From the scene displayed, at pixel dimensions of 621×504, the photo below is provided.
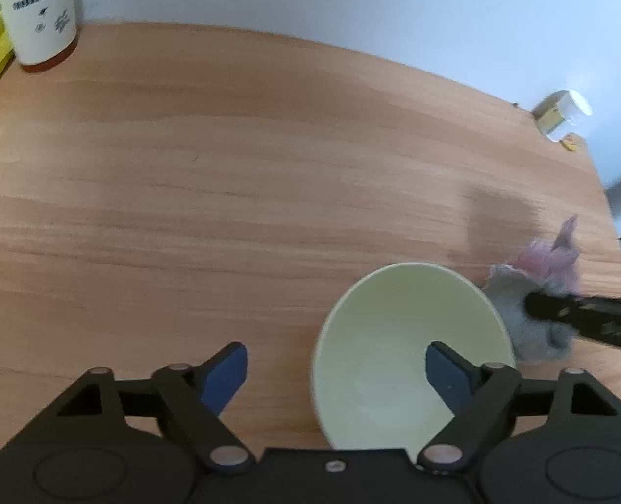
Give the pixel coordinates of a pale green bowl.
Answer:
[401,345]

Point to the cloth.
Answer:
(511, 302)

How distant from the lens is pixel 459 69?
0.342m

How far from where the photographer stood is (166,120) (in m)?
0.250

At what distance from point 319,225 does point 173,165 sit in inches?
4.37

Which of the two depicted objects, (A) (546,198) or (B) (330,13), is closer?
(B) (330,13)

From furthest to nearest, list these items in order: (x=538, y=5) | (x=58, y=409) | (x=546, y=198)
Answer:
(x=546, y=198), (x=538, y=5), (x=58, y=409)

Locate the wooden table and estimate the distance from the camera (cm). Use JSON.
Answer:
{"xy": [190, 193], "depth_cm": 23.5}

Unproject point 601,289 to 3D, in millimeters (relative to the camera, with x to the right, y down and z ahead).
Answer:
(321, 40, 312)

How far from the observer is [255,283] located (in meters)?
0.224

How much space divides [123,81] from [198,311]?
20.3cm

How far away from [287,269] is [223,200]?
0.207 feet

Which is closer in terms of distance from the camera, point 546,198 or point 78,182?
point 78,182

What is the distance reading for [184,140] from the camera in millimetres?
247

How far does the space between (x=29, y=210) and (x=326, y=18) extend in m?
0.297

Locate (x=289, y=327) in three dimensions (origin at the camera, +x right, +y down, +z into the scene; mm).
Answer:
(-13, 46, 220)

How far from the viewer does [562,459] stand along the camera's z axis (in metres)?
0.046

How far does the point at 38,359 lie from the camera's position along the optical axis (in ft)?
0.560

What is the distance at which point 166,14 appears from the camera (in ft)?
0.913

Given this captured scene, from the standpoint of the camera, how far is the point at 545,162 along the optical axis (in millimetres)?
357
